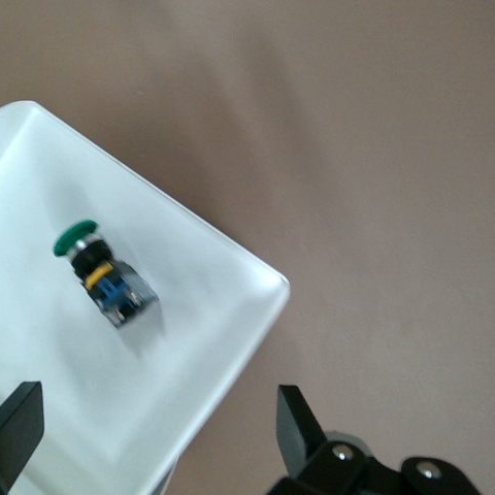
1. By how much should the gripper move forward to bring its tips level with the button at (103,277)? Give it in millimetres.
approx. 119mm
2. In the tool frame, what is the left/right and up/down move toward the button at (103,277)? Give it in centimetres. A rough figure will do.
left by 5cm and up by 3cm
